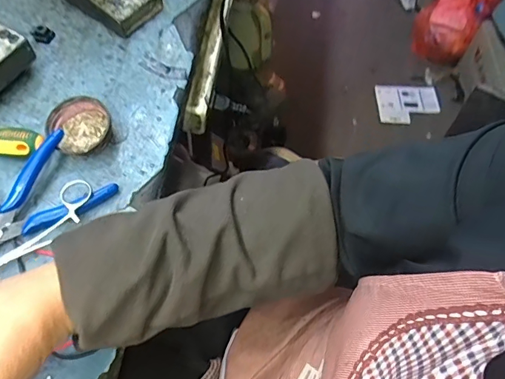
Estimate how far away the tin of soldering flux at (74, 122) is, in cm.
43.7
